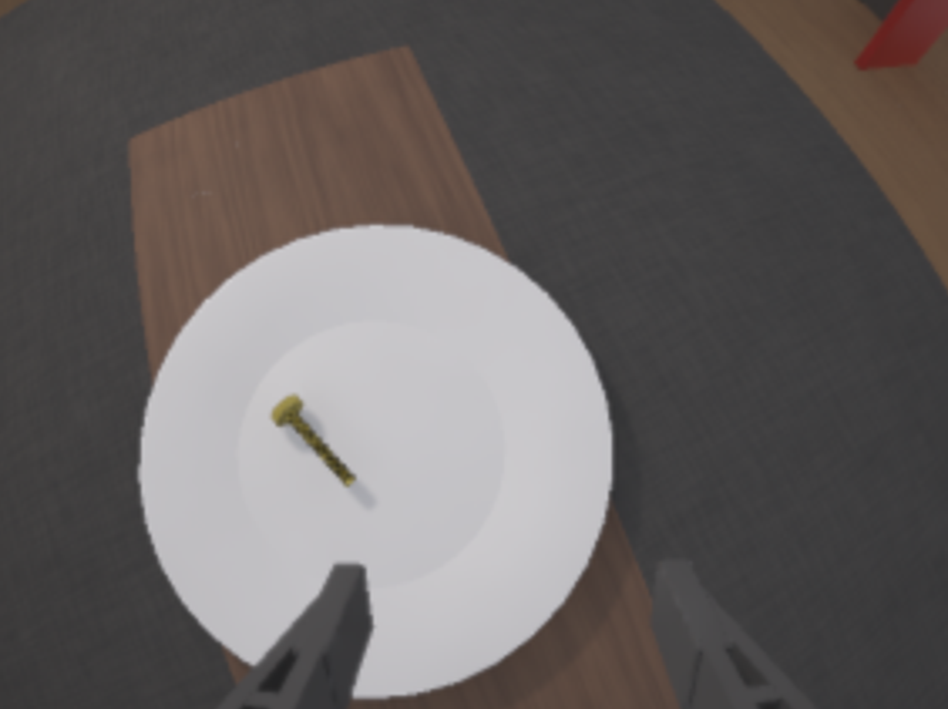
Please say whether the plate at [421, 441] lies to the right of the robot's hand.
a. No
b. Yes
a
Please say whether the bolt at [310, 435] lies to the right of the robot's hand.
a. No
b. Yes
a
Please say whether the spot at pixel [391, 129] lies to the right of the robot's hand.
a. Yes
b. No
b
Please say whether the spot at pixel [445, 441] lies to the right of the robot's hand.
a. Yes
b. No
b
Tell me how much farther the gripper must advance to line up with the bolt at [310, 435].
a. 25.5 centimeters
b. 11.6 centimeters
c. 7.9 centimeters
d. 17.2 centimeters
d
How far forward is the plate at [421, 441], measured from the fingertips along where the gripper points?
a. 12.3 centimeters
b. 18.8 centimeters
b
